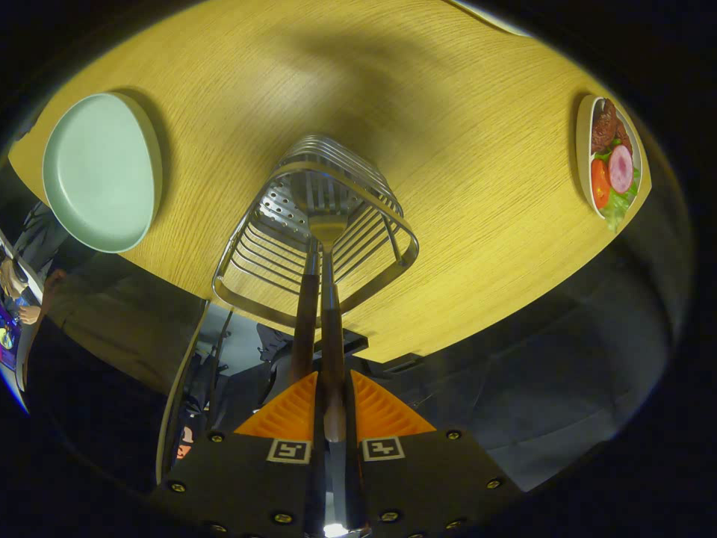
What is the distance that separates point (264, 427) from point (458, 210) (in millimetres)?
239

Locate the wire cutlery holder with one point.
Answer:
(405, 261)

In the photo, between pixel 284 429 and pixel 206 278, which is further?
pixel 206 278

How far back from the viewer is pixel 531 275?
0.949 feet

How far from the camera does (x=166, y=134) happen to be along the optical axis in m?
0.12

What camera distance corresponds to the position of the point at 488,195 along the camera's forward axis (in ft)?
0.67

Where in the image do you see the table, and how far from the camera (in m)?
(486,149), 0.166 m

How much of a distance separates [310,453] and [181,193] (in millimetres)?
241

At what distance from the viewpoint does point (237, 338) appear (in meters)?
1.34

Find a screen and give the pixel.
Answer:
(3, 327)

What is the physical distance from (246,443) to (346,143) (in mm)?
209

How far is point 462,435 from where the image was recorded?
62 mm

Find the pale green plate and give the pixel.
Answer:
(101, 172)

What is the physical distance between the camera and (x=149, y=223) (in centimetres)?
16.3

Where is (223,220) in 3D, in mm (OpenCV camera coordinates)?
(-127, -54, 204)

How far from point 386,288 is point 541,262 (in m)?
0.23

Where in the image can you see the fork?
[329, 299]

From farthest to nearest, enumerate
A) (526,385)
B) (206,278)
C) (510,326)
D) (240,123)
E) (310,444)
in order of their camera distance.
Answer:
(510,326) → (526,385) → (206,278) → (240,123) → (310,444)

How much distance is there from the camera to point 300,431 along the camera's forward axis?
0.241 feet

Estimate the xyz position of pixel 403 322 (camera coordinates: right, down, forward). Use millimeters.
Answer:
(70, 92, 359)

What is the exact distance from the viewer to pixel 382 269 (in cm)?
27.2
